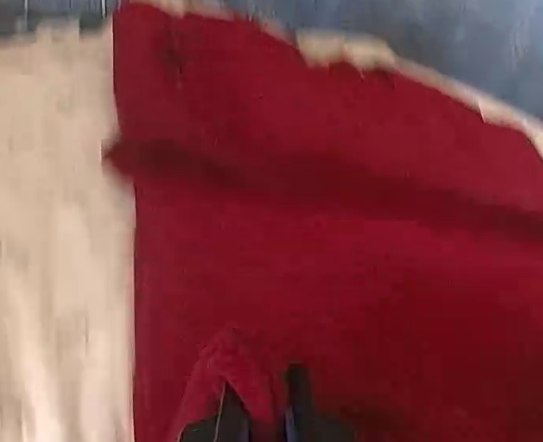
Operator: Can you tell how far the point at 376,107 is from the camera? Report lengths in centimeters. Answer in JSON.
Robot: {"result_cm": 36.4}
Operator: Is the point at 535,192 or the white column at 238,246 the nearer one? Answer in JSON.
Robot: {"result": null}
Operator: Out of the point at 126,410 and the point at 291,301, which is closer in? Answer in JSON.
Robot: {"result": "point at 126,410"}
